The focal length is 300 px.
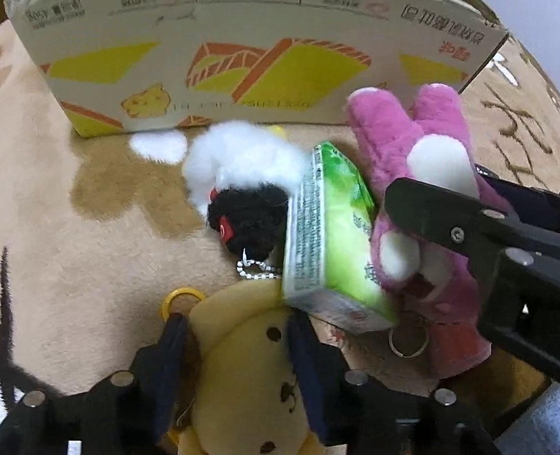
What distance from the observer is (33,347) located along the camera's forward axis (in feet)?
0.375

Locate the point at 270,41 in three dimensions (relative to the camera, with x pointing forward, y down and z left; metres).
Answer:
(0.117, -0.082, 0.002)

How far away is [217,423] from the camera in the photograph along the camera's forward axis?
0.094 meters

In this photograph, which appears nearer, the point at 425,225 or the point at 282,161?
the point at 425,225

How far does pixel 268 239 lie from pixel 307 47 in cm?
9.0

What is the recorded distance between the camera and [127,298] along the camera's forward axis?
0.135 m

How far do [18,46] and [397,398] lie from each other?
0.384 meters

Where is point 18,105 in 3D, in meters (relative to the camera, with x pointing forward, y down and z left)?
(0.156, -0.100, 0.197)

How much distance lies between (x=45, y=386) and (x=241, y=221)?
0.452 feet

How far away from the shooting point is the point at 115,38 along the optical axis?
0.095m

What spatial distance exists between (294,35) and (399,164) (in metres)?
0.072

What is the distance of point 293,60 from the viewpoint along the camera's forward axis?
131 mm

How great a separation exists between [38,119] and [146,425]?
21.3 centimetres

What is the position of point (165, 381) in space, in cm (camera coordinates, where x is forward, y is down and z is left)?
(7.5, 4.5, 3.2)

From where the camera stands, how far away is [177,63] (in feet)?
0.395

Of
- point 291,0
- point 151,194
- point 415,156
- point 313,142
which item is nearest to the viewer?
point 291,0

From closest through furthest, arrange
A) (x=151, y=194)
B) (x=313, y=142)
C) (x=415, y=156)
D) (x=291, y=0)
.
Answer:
(x=291, y=0) → (x=415, y=156) → (x=151, y=194) → (x=313, y=142)

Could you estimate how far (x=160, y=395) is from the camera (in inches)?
2.70

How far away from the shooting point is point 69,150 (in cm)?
15.4

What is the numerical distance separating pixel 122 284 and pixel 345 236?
109 mm

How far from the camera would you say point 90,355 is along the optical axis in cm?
12.1

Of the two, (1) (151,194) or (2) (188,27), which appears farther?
(1) (151,194)

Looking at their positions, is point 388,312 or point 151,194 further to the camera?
point 151,194
